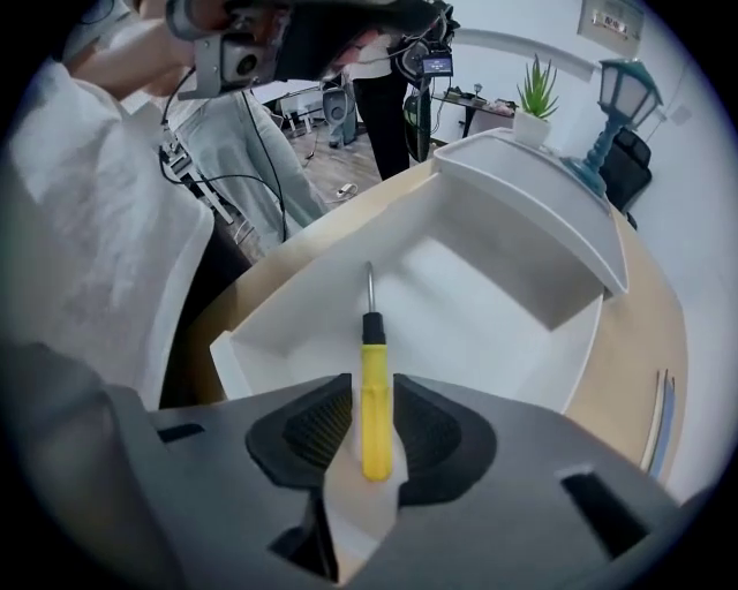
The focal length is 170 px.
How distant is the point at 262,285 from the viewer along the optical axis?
0.582 feet

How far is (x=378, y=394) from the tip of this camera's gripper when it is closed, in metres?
0.019

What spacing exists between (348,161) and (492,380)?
2.316m

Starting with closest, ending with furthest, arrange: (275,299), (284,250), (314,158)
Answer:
(275,299), (284,250), (314,158)

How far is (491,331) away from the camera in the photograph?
124mm

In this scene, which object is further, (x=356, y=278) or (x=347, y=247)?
(x=356, y=278)

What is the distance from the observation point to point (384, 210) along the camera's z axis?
4.69 inches

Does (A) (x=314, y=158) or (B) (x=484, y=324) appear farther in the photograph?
(A) (x=314, y=158)

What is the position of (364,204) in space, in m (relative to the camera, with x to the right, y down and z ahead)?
(-0.007, -0.114, 0.218)

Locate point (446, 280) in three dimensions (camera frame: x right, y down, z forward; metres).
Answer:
(0.068, -0.009, 0.147)

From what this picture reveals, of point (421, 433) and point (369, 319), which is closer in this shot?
point (421, 433)

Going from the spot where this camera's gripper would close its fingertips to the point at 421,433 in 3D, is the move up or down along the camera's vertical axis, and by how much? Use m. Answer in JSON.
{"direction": "down", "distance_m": 0.020}

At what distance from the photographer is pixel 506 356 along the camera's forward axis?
0.113 meters

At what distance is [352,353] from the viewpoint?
0.438 feet

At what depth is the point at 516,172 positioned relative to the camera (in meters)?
0.135

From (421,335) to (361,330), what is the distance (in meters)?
0.048

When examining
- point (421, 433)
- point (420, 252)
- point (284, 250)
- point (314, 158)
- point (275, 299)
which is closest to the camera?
point (421, 433)

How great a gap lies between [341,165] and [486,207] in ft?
7.121

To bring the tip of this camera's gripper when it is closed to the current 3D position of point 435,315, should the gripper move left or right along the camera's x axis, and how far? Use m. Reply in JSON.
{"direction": "right", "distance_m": 0.060}

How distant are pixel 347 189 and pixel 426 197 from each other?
5.249 ft

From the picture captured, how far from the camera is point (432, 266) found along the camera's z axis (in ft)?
0.504

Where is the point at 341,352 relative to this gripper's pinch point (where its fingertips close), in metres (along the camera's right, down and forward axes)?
(-0.016, -0.003, 0.028)

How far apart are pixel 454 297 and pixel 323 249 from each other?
144mm

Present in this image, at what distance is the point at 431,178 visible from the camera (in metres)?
0.123

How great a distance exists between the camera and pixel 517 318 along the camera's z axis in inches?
4.87

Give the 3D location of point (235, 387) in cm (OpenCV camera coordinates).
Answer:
(-7.8, 5.7, 7.8)
